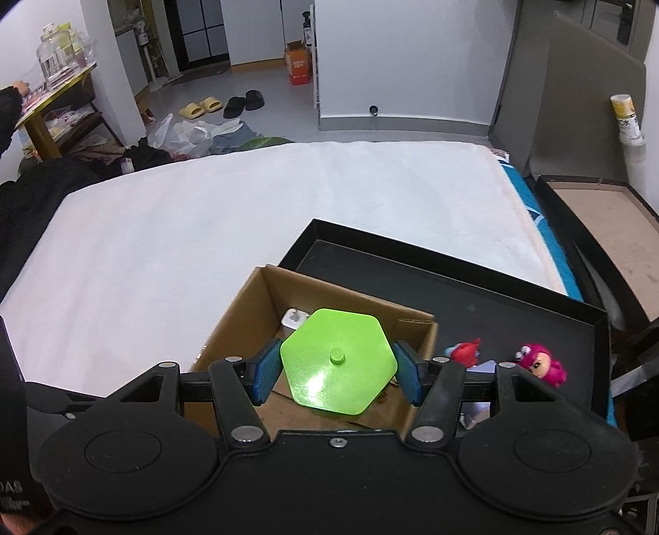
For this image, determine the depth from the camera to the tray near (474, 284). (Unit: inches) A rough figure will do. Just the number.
13

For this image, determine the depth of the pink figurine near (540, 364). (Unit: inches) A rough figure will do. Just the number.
10

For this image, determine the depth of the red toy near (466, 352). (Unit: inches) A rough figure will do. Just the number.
9

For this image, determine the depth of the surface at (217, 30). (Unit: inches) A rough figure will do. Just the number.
80

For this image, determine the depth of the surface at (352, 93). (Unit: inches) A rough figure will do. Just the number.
49

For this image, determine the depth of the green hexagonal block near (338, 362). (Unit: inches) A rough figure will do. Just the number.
5

